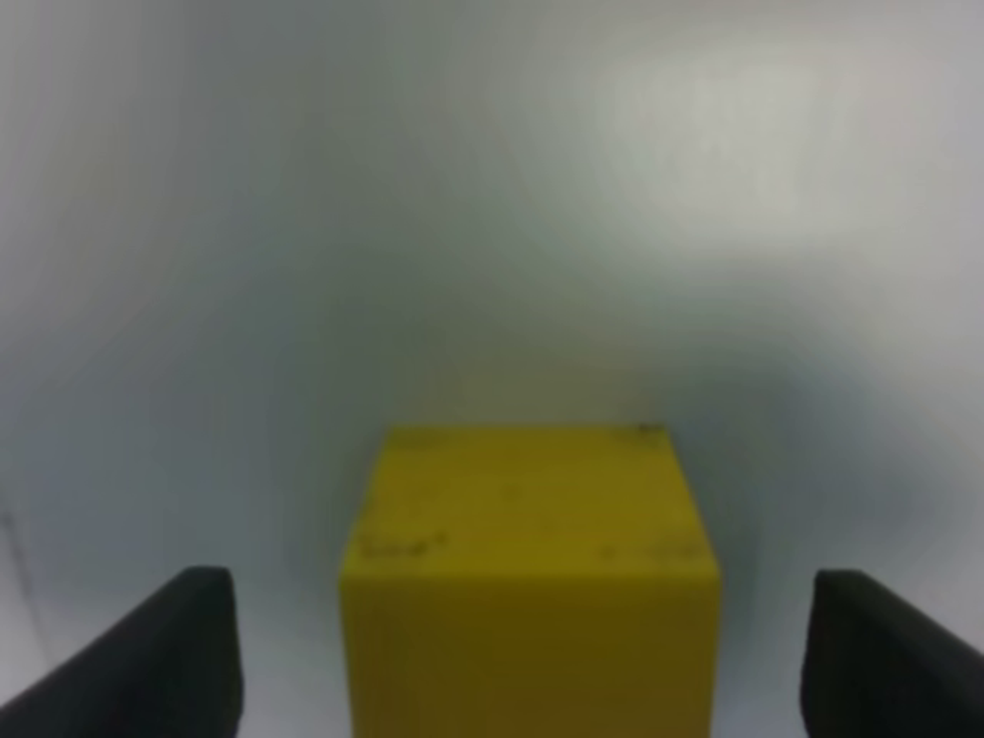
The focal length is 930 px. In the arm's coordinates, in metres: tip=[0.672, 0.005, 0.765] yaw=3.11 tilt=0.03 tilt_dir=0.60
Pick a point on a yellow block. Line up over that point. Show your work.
Yellow block: pixel (531, 580)
Spot straight below the gripper: (525, 602)
Offset right in the picture ≈ 0.001 m
Offset up in the picture ≈ 0.015 m
Picture right, in the arm's axes = (cos(yaw), sin(yaw)) = (cos(3.11), sin(3.11)) = (-1.000, 0.032)
Picture up, in the arm's axes = (-sin(yaw), cos(yaw)) = (-0.032, -1.000)
Move = offset right · picture right + offset up · picture up = 0.001 · (-1.000, 0.032) + 0.015 · (-0.032, -1.000) = (-0.001, -0.015) m
Goal = tip + move = (0.672, 0.005) + (-0.001, -0.015) = (0.671, -0.010) m
Length of the move = √((-0.001)² + (-0.015)²) = 0.015 m
Already lined up (within 0.02 m)? 0.015 < 0.02, so yes
